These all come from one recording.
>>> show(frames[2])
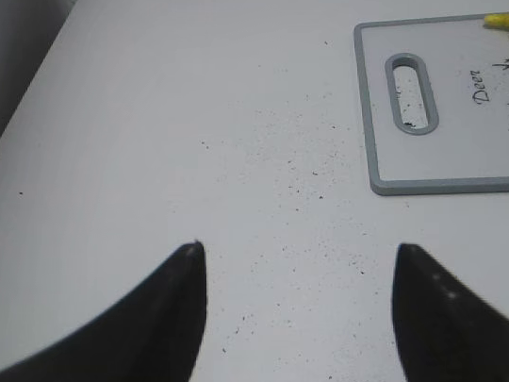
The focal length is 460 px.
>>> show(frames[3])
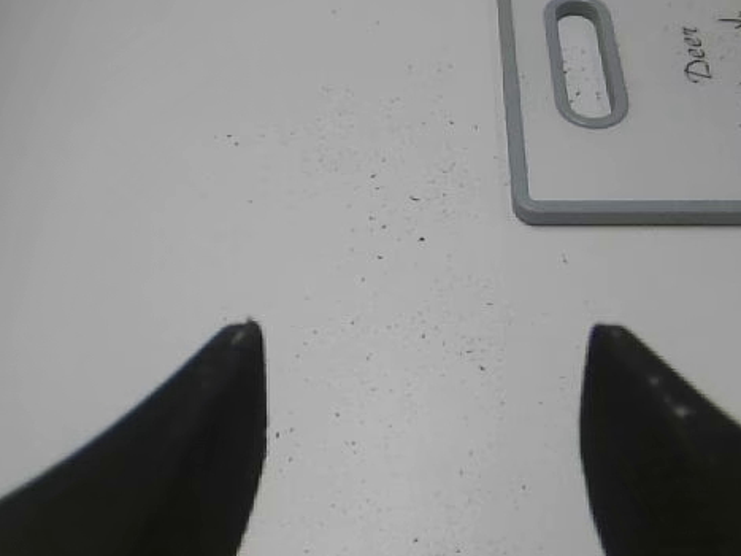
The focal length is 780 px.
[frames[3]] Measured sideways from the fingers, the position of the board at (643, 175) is 118 mm to the right.
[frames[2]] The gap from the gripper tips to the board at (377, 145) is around 314 mm.
